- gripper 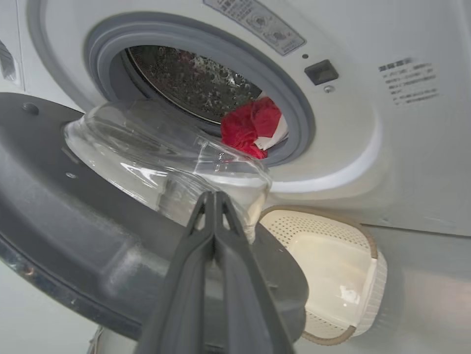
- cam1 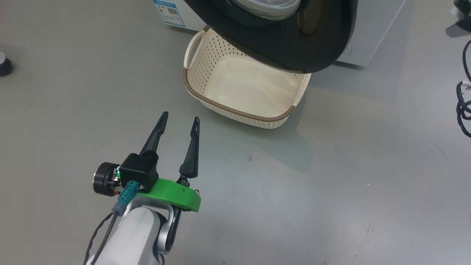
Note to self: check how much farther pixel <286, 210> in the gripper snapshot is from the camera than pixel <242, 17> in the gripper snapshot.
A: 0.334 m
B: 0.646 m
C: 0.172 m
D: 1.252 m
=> A: 0.334 m
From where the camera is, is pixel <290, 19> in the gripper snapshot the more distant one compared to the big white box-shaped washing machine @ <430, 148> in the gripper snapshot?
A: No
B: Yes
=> A: No
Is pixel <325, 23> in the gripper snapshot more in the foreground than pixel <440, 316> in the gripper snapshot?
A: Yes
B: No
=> A: Yes
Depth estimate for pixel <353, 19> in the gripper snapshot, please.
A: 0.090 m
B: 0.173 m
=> B: 0.173 m
